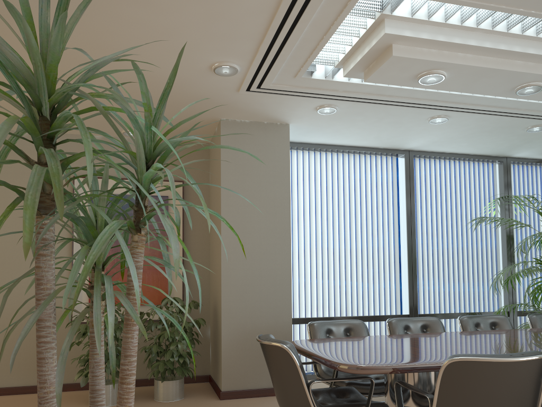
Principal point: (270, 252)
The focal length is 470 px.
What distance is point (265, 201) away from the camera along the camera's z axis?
5214mm

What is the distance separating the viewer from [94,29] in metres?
3.32

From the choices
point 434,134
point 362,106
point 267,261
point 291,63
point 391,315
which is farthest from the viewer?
point 391,315

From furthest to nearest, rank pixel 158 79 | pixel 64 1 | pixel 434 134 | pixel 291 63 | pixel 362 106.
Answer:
pixel 434 134, pixel 362 106, pixel 158 79, pixel 291 63, pixel 64 1

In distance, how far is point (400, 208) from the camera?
6.55m

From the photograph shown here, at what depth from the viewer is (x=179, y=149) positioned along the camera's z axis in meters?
1.38

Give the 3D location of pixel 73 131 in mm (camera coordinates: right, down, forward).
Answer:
(-2334, -1439, 5511)

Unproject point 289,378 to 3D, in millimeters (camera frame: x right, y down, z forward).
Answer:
(118, 810, 3016)

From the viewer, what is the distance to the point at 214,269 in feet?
18.3

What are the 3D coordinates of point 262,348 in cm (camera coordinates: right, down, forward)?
(-6, 66, 324)

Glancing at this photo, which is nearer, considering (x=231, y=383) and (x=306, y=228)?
(x=231, y=383)

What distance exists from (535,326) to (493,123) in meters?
2.34

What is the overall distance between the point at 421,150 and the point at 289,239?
8.43 ft

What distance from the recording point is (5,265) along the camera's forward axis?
17.5 feet

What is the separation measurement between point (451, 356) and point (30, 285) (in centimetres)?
201

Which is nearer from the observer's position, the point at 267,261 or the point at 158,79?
the point at 158,79

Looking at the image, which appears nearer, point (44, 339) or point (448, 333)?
point (44, 339)

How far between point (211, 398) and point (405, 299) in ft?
9.82

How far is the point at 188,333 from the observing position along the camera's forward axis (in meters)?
5.28

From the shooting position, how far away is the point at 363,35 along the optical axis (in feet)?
11.2

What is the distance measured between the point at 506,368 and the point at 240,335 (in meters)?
3.10

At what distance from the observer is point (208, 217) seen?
1108 mm

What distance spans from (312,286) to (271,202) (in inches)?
56.3
